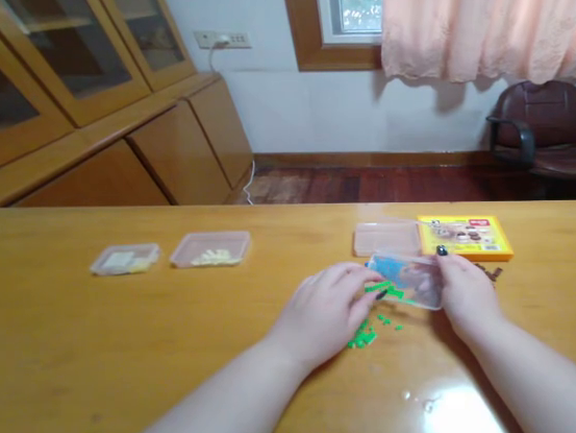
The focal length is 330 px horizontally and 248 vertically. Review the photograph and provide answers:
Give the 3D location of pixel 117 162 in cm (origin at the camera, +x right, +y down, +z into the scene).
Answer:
(-45.5, -20.7, 103.5)

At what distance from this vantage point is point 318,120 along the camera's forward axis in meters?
1.74

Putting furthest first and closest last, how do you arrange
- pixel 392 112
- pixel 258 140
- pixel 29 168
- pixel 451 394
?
pixel 258 140, pixel 392 112, pixel 29 168, pixel 451 394

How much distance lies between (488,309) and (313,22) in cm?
154.9

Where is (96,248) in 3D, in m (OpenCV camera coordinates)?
(-0.277, 0.057, 0.597)

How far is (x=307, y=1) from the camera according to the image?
3.969ft

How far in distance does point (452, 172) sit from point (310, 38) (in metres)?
1.12

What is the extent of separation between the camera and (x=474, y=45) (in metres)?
1.08

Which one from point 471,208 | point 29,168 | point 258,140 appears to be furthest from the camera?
point 258,140

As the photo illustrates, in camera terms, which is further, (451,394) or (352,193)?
(352,193)

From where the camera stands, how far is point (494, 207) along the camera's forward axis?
0.50 metres

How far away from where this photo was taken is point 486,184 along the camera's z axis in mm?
1467

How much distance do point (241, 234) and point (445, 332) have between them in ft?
1.09

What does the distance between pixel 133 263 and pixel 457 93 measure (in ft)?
5.10

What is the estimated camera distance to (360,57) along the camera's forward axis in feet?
4.45

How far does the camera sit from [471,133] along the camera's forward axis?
5.031 ft

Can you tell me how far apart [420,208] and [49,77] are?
3.431ft

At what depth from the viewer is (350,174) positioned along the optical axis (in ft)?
5.95

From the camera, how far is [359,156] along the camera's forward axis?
1866mm

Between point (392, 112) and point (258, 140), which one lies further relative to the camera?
point (258, 140)

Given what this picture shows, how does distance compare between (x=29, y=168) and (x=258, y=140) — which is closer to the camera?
(x=29, y=168)

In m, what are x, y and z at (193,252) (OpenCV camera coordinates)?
(-0.131, 0.067, 0.542)

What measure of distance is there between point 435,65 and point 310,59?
1.881 feet
